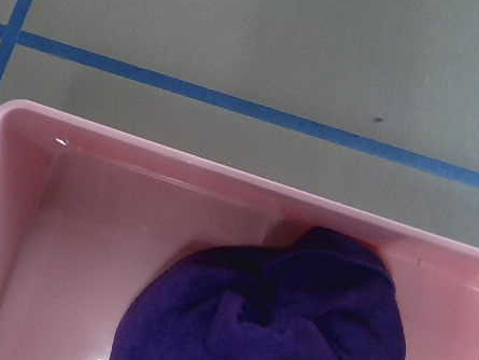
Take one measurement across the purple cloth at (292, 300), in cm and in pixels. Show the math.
Real span ~ 16.1 cm
Edges: (135, 300), (394, 300)
Span in the image = 394 - 135 = 259 px
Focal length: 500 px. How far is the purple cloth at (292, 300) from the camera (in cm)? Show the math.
Depth = focal length * real span / span in the image = 500 * 16.1 / 259 = 31.1 cm
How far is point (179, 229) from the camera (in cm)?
32.6
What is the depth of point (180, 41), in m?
0.351
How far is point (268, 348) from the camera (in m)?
0.271
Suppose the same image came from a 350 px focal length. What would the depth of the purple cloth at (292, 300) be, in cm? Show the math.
Depth = focal length * real span / span in the image = 350 * 16.1 / 259 = 21.8 cm
